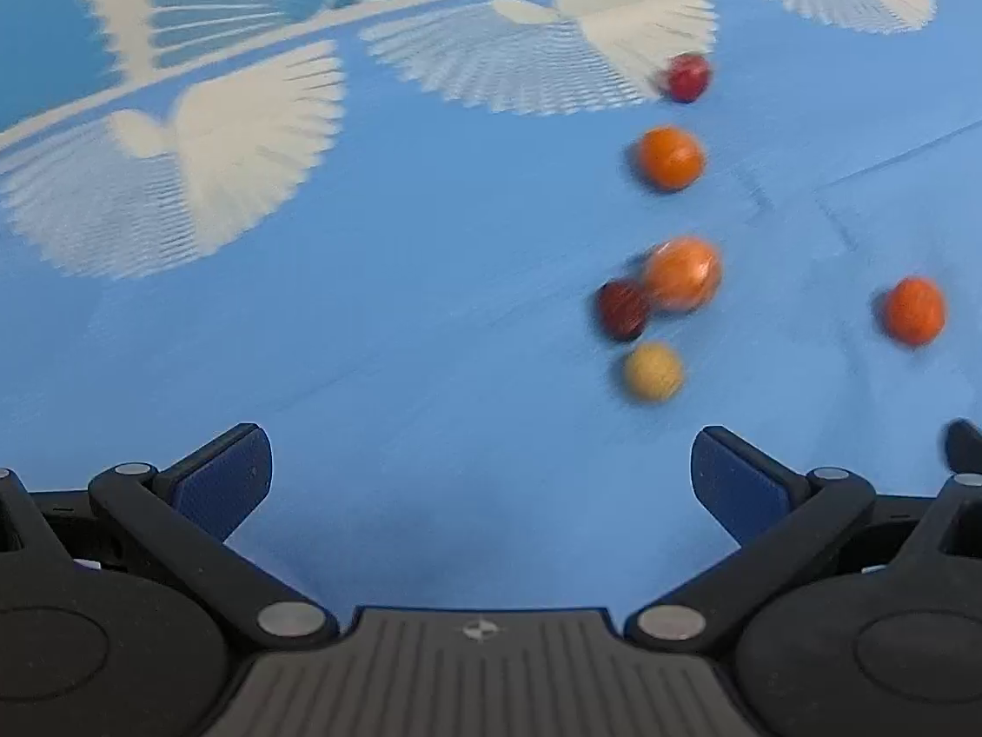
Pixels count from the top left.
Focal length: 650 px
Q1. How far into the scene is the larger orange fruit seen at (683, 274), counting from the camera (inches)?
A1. Roughly 11.9 inches.

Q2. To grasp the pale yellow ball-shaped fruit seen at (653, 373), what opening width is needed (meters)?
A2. Around 0.029 meters across.

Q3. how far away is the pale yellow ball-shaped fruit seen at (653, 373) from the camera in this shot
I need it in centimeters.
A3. 28.5 centimeters from the camera.

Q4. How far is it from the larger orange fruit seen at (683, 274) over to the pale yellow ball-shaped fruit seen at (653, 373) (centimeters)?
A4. roughly 5.2 centimeters

